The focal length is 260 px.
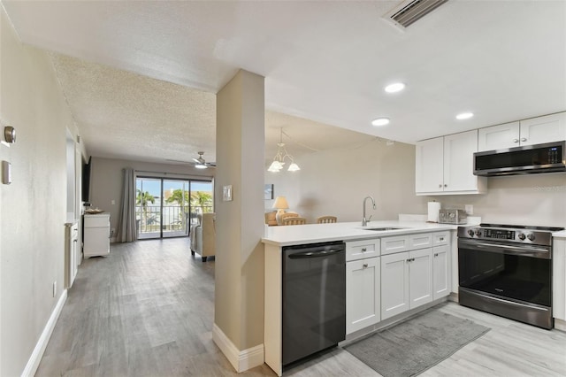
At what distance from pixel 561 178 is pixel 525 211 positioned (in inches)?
19.1

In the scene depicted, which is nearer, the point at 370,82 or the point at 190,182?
the point at 370,82

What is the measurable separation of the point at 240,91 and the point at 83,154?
5.44 m

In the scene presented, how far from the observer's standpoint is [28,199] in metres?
1.76

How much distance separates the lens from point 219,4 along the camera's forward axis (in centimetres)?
129

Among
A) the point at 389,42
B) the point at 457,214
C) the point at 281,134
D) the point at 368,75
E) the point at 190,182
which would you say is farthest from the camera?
the point at 190,182

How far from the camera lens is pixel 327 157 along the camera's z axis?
6.18 metres

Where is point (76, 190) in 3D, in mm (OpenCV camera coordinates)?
(-3564, 38, 4457)

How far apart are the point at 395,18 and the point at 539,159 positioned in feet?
8.52

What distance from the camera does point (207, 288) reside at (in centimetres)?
358

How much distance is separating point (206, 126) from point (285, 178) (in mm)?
3754

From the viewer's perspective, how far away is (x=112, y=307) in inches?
116

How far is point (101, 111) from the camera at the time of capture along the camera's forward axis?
3.69 metres

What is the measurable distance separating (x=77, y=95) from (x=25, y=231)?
7.13 feet

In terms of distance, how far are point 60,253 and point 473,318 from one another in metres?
4.58

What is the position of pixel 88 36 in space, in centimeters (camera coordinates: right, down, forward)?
(-117, -91, 155)

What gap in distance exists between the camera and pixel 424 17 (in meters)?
1.39

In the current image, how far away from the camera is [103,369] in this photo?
185 centimetres

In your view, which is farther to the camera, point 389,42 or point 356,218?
point 356,218

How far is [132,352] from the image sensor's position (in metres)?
2.06

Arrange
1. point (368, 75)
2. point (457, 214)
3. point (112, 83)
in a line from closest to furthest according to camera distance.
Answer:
point (368, 75) → point (112, 83) → point (457, 214)

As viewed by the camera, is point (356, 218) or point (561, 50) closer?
point (561, 50)

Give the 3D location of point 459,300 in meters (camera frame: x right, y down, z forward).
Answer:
(2.11, 1.34, 3.09)
